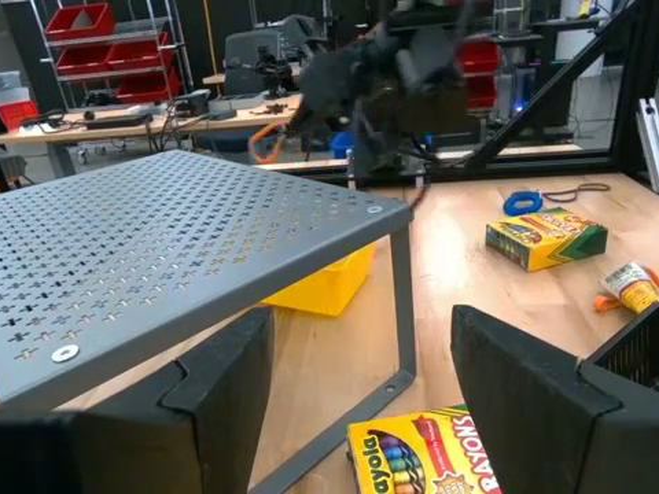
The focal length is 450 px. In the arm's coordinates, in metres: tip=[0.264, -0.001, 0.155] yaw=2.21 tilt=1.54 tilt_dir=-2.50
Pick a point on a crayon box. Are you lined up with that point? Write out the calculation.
Crayon box: pixel (545, 239)
Going straight down, the gripper lands at: (375, 427)
Offset right in the image ≈ 0.198 m
Offset up in the image ≈ 0.324 m
Image right, in the arm's axes = (cos(yaw), sin(yaw)) = (cos(2.21), sin(2.21)) = (-0.597, 0.803)
Image up, in the arm's axes = (-sin(yaw), cos(yaw)) = (-0.803, -0.597)
Move = offset right · image right + offset up · image up = 0.198 · (-0.597, 0.803) + 0.324 · (-0.803, -0.597) = (-0.378, -0.034) m
New position = tip + move = (0.264, -0.001) + (-0.378, -0.034) = (-0.114, -0.035) m
Distance to move = √((-0.378)² + (-0.034)²) = 0.380 m
Lined up (within 0.02 m)? 0.380 ≥ 0.02, so no
